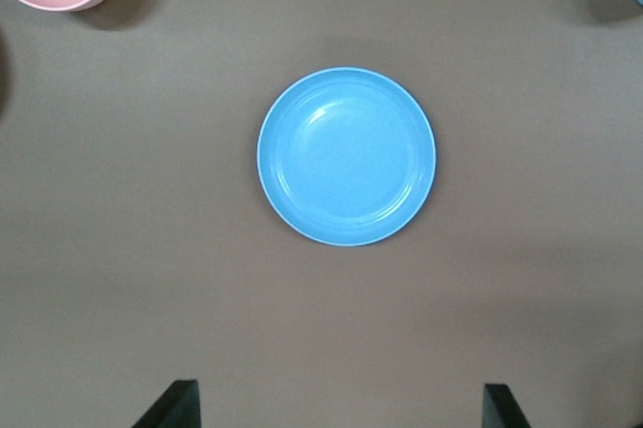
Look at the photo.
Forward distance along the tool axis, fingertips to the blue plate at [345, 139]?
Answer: Approx. 40.0 centimeters.
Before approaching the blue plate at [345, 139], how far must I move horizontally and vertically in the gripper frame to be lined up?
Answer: 2.2 centimeters to the left / 10.5 centimeters up.
